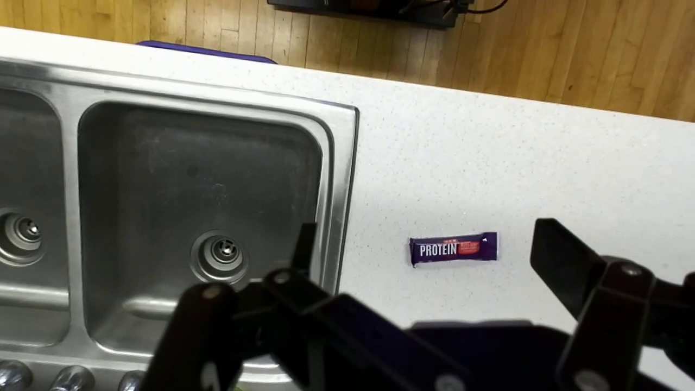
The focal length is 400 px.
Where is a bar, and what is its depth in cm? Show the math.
Position in the image: (454, 249)
Endpoints: (409, 252), (497, 245)
Size in pixels = sqrt((497 - 409)^2 + (252 - 245)^2) = 88 px
Physical size ≈ 14.1 cm
Depth = focal length * physical size / size in pixels = 400 * 14.1 / 88 = 64.1 cm
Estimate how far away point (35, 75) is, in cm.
55.9
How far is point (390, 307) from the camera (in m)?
0.660
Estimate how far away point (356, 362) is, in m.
0.081
